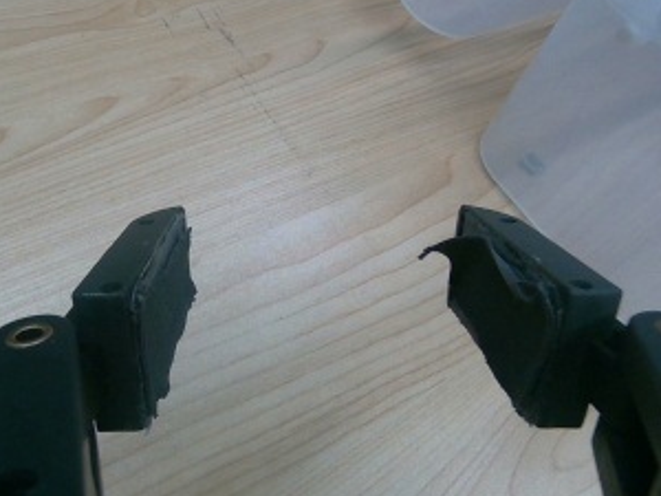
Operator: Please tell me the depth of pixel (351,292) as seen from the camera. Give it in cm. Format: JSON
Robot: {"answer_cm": 19.3}
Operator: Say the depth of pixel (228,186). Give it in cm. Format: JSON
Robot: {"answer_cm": 20.5}
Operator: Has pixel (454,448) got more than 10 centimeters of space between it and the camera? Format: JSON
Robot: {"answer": true}
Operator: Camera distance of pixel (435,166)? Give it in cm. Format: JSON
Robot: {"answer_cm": 23.6}
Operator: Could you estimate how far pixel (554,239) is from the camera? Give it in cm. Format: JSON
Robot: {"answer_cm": 22.8}
